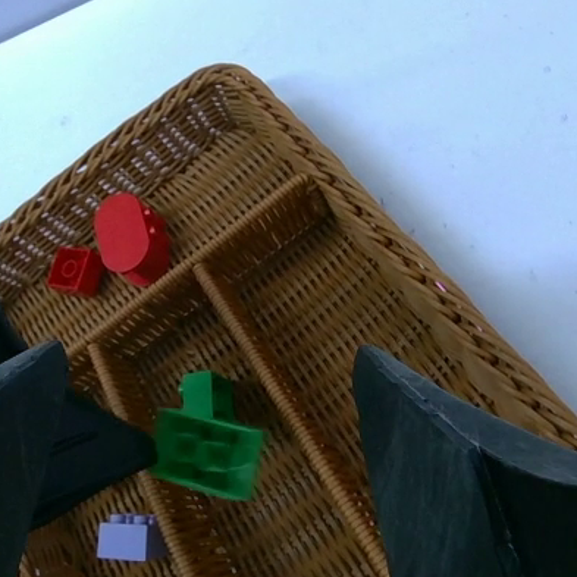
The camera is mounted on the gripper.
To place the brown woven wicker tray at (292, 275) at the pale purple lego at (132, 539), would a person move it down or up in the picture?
down
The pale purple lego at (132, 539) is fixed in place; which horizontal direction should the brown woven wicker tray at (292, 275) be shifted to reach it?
left
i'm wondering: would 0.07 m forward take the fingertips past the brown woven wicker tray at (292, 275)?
no
